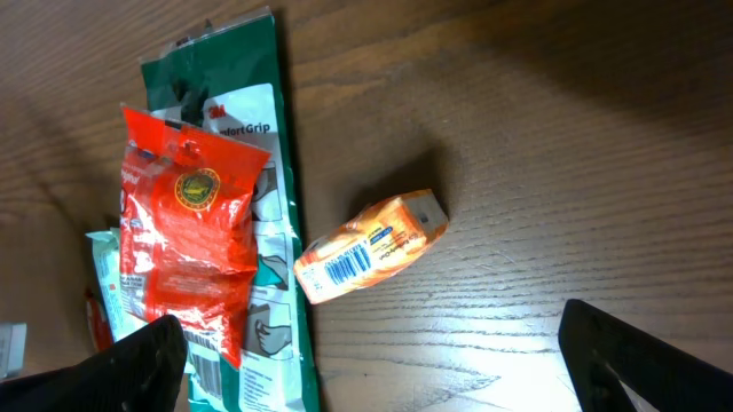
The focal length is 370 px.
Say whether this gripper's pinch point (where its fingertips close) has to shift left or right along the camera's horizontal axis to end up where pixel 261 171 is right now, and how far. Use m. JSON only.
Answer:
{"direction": "left", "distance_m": 0.059}

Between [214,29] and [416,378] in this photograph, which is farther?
[214,29]

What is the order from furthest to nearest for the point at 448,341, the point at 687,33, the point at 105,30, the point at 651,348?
the point at 105,30
the point at 448,341
the point at 687,33
the point at 651,348

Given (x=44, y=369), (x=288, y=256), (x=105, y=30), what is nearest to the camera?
(x=288, y=256)

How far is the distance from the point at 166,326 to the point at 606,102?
19.7cm

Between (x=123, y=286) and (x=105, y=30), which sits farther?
(x=105, y=30)

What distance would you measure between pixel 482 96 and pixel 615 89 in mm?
59

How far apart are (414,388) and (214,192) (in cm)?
17.2

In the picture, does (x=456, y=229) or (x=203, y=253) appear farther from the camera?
(x=203, y=253)

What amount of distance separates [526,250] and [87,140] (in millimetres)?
375

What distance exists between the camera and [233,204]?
216 mm

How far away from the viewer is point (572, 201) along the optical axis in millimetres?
183

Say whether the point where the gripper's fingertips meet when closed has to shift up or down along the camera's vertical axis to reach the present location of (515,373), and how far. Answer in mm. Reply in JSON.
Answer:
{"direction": "down", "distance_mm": 60}

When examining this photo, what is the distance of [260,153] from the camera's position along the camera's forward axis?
0.22 meters

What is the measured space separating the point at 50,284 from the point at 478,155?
45.9cm

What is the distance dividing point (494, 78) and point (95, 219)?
0.36m

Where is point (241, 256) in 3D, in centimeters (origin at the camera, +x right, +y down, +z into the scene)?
(-7.8, 3.4, 23.8)

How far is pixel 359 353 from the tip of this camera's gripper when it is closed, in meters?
0.17

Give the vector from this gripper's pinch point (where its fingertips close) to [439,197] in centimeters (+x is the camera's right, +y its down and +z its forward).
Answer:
(4.3, -3.9, 11.6)

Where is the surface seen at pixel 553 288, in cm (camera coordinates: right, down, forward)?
(9.9, 4.4, 19.2)

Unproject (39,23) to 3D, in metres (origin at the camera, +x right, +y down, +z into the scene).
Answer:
(-0.299, -0.167, 0.341)

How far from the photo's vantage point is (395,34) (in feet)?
0.68

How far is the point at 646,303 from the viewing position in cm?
17.6

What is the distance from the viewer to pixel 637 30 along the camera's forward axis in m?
0.16

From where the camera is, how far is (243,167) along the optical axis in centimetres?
21.8

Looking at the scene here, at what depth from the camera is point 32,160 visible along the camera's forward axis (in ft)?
1.24

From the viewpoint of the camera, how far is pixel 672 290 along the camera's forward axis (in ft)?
0.56
